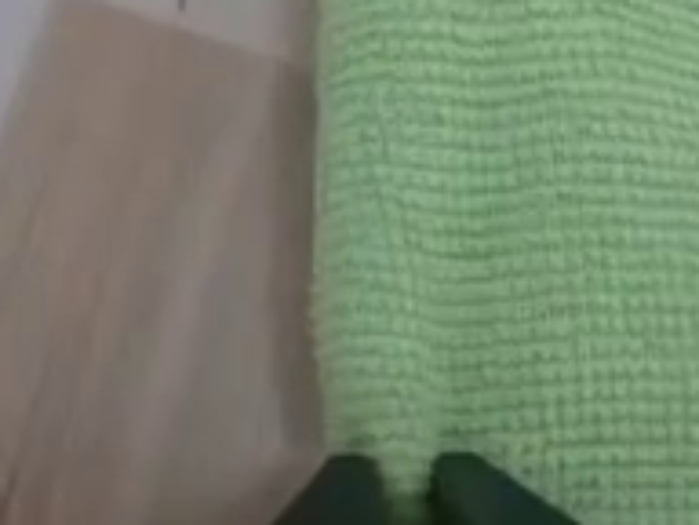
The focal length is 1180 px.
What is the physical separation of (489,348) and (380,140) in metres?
0.02

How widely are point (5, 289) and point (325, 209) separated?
0.104ft

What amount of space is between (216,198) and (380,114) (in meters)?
0.02

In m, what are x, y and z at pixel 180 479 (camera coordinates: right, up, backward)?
(-0.016, -0.021, -0.112)

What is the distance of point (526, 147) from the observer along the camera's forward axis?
12.0 centimetres

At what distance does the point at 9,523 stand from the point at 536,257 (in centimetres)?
5.6

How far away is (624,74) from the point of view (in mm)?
125

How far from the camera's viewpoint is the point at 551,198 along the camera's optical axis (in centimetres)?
11.9

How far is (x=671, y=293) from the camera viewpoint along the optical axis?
0.391 feet

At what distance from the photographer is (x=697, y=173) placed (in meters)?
0.12

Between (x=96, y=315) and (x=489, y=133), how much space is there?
4.3cm

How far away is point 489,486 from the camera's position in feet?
0.32

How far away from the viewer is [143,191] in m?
0.12

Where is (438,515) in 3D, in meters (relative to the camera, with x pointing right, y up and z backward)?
(0.007, -0.020, -0.094)

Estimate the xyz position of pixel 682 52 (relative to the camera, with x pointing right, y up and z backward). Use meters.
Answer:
(0.035, 0.022, -0.128)

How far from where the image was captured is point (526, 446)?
11.3 cm

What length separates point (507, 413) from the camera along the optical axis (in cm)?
11.4

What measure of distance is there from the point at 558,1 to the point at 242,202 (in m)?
0.04
